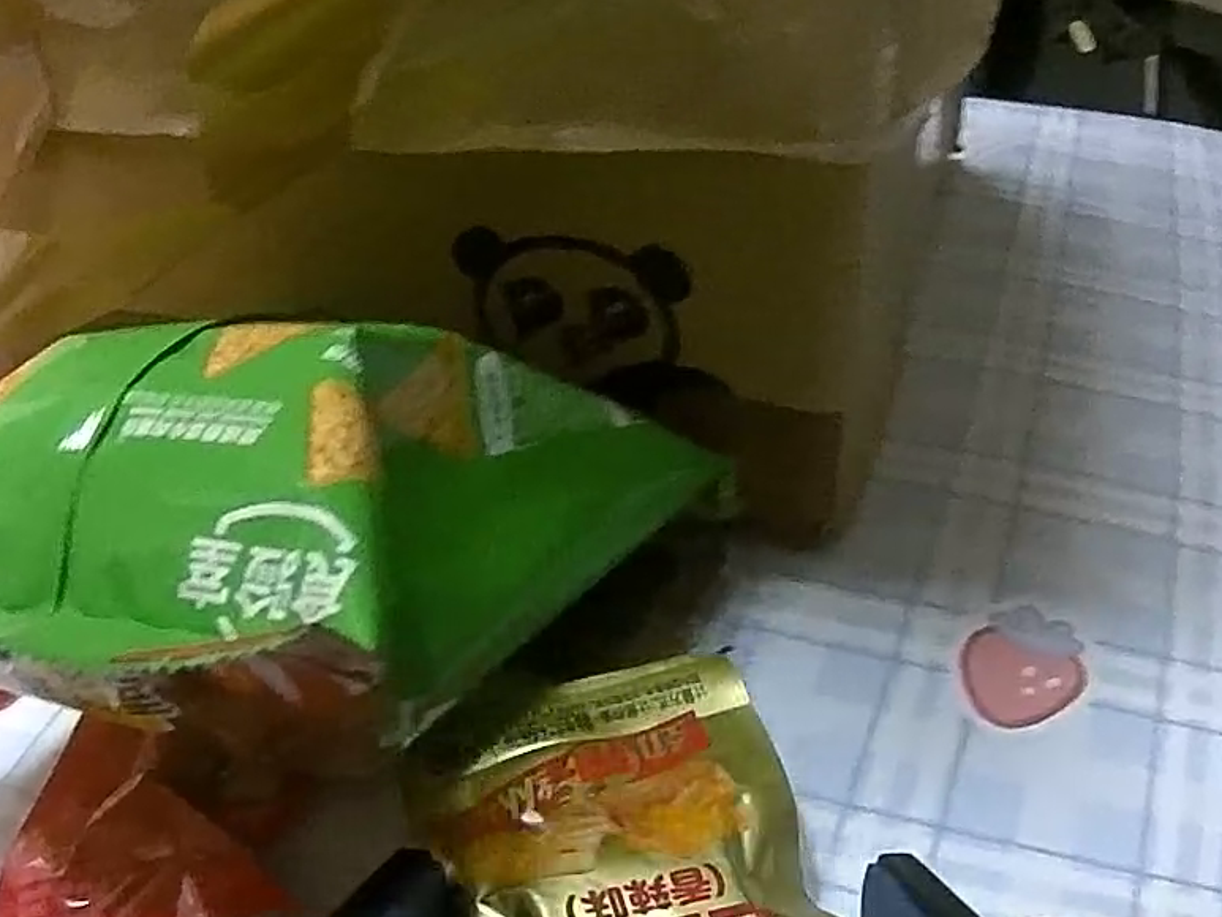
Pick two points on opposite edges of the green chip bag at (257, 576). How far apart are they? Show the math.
Physical span ≈ 5.9 cm
Edge pixels: (218, 728), (324, 324)
Span in the image = sqrt((324 - 218)^2 + (728 - 324)^2) = 418 px
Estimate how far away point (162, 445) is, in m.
0.154
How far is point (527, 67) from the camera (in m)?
0.184
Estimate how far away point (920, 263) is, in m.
0.309
